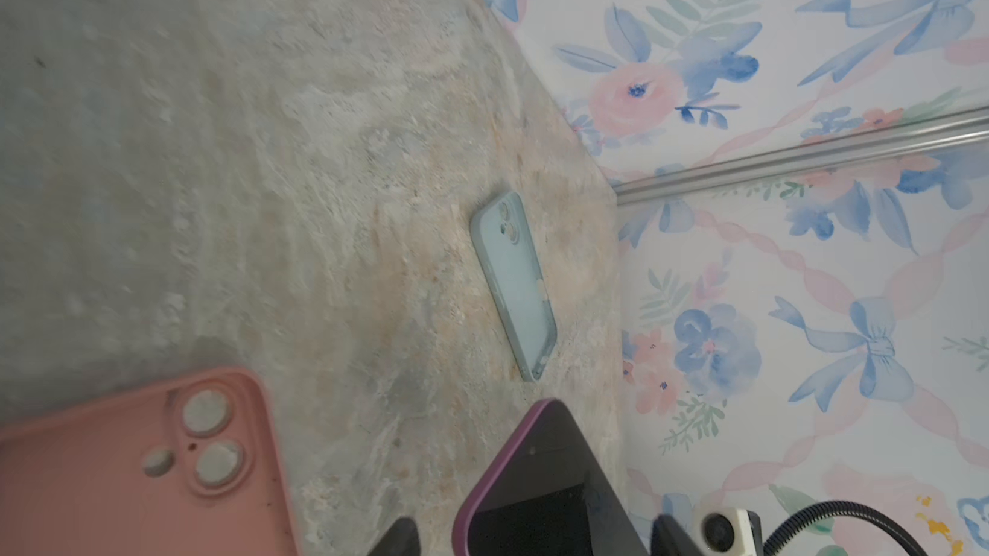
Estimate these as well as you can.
Question: In a straight line, is the pink phone case at pixel (543, 404) within 200 mm of where the gripper's fingertips are? Write 1 for yes and 0 for no.
Answer: 1

Question: With the pink phone case at pixel (543, 404) as the fixed target, is the purple-edged phone moved down or up in the image?
Answer: Up

